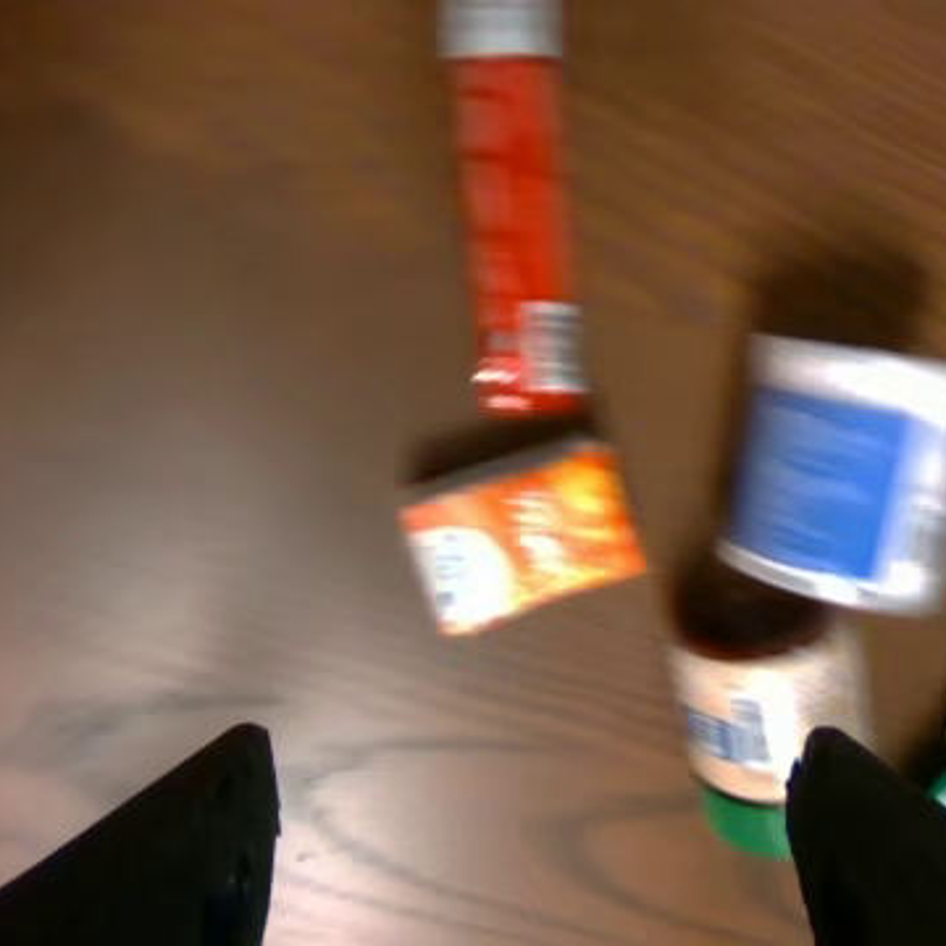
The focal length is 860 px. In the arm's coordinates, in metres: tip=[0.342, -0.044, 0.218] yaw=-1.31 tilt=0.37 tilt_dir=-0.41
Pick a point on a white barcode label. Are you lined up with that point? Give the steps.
White barcode label: at (553, 329)
Going straight down, the gripper lands at: (380, 462)
Error right in the image ~ 0.061 m
Error up in the image ~ 0.048 m
Image right, in the arm's axes = (cos(yaw), sin(yaw)) = (cos(-1.31), sin(-1.31)) = (0.258, -0.966)
Image up, in the arm's axes = (-sin(yaw), cos(yaw)) = (0.966, 0.258)
Move = error right * image right + error up * image up = 0.061 * (0.258, -0.966) + 0.048 * (0.966, 0.258) = (0.062, -0.047) m
Target = tip + move = (0.342, -0.044) + (0.062, -0.047) = (0.404, -0.091) m
Length of the move = sqrt(0.062**2 + (-0.047)**2) = 0.078 m
Lined up (within 0.02 m)? 0.078 >= 0.02, so no
